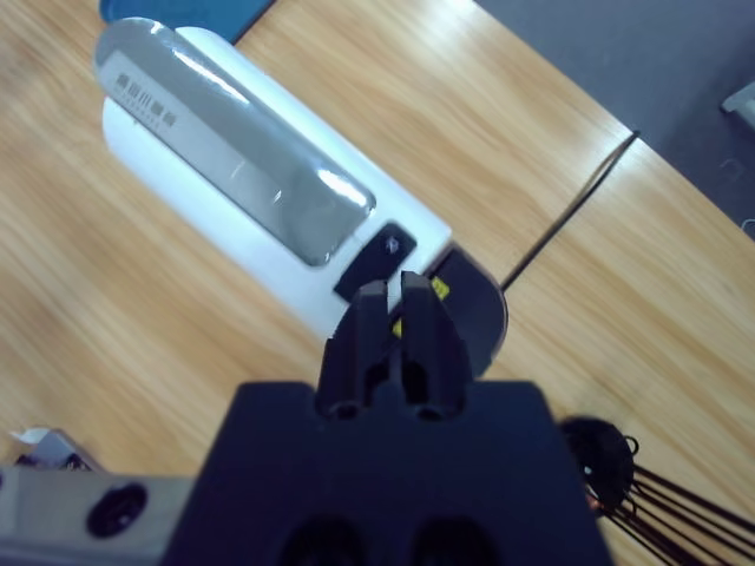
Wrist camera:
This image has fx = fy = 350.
What's the physical length of the black button at x=379, y=260? Round it.
Around 5 centimeters, longest side.
